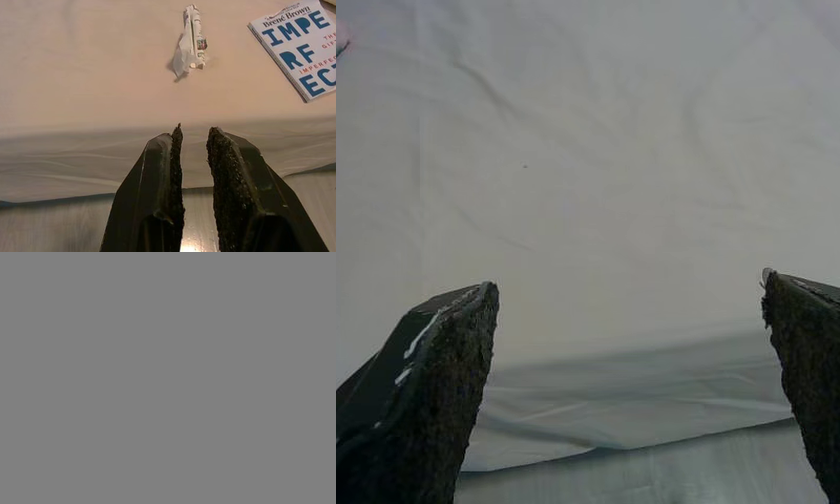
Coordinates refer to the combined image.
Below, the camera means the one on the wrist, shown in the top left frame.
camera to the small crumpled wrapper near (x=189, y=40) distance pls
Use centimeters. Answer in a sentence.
It's about 41.1 centimeters away.
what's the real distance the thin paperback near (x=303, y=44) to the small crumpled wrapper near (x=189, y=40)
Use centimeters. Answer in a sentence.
That's roughly 21.8 centimeters.
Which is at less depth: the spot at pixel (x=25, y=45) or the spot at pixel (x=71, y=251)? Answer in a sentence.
The nearer one is the spot at pixel (x=25, y=45).
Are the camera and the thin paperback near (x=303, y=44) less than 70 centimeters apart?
Yes.
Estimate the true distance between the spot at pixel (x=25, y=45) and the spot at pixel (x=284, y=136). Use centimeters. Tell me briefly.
Straight line: 47.6 centimeters.
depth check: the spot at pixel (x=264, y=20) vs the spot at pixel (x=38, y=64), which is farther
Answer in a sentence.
The spot at pixel (x=264, y=20) sits farther back.
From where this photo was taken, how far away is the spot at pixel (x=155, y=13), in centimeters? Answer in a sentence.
It's roughly 45.7 centimeters from the lens.
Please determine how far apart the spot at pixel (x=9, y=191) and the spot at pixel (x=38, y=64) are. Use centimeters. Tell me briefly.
Best guess: 25.1 centimeters.
